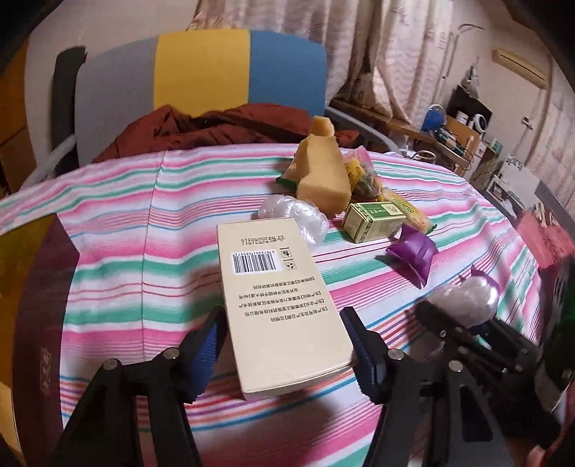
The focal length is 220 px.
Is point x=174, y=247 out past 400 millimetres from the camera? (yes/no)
No
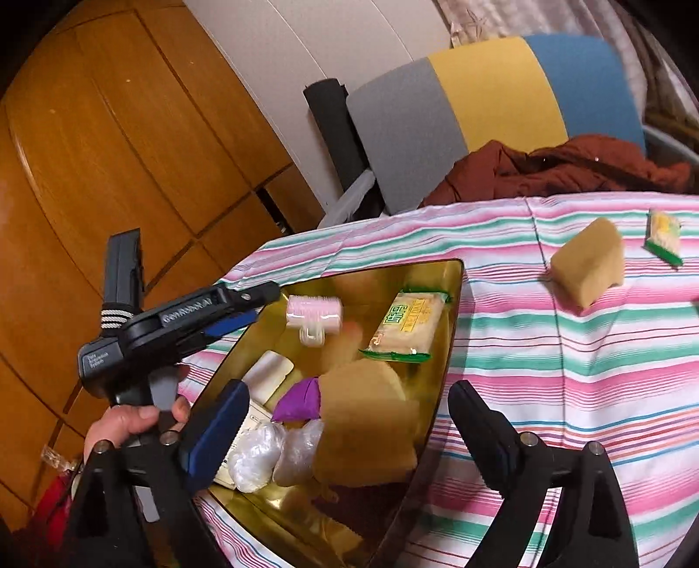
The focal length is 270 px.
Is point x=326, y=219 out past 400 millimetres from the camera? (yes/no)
Yes
